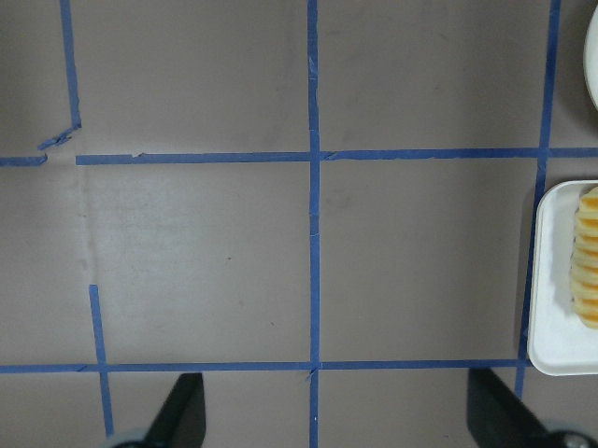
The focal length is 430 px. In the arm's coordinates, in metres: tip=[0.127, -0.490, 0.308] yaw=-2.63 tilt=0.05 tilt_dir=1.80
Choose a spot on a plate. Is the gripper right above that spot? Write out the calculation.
Plate: pixel (562, 344)
Where the gripper would land: (317, 236)
Gap right in the image ≈ 0.279 m
Gap up in the image ≈ -0.132 m
Image right, in the arm's axes = (cos(yaw), sin(yaw)) = (cos(-2.63), sin(-2.63)) = (-0.872, -0.490)
Image up, in the arm's axes = (-sin(yaw), cos(yaw)) = (0.490, -0.872)
Move = gap right × image right + gap up × image up = 0.279 × (-0.872, -0.490) + (-0.132) × (0.490, -0.872) = (-0.308, -0.022) m
New position = tip + move = (0.127, -0.490) + (-0.308, -0.022) = (-0.181, -0.512) m
Distance to move = √((-0.308)² + (-0.022)²) = 0.309 m
Lined up (within 0.02 m)? 0.309 ≥ 0.02, so no
